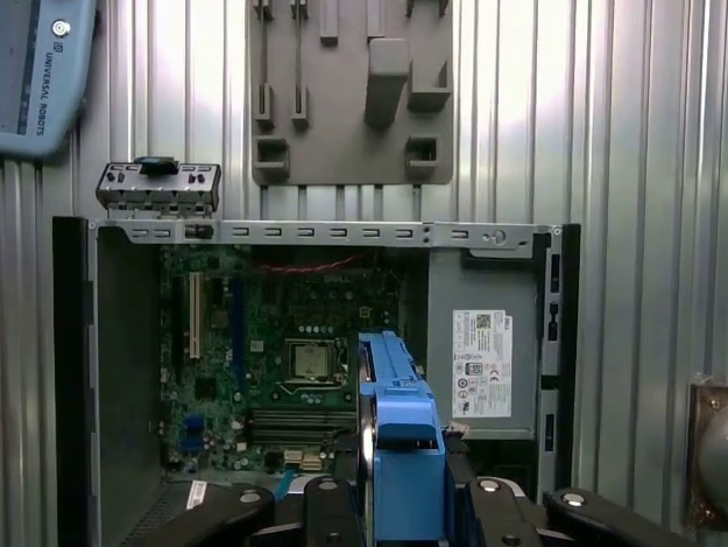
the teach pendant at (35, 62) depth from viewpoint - 43.7 cm
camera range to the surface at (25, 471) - 48.6 cm
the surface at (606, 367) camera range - 48.9 cm
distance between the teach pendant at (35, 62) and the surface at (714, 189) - 69.8 cm
